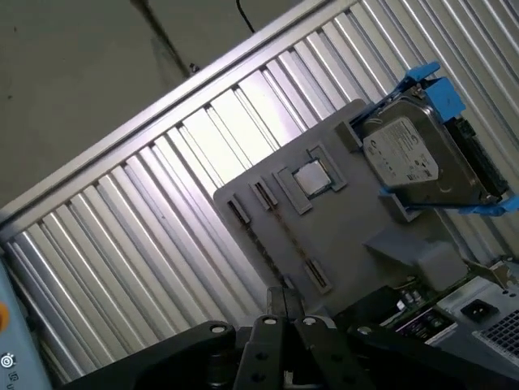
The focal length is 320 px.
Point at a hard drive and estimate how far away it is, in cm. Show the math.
Pixel: (427, 162)
Edge pixels: (391, 101), (459, 205)
Size in the image = √((459 − 391)² + (205 − 101)²) = 124 px
Real size ≈ 9.9 cm
Depth = focal length × real size / size in the image = 320 × 9.9 / 124 = 25.5 cm
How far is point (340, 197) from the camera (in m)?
0.36
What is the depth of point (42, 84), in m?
1.09
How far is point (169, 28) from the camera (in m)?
1.06
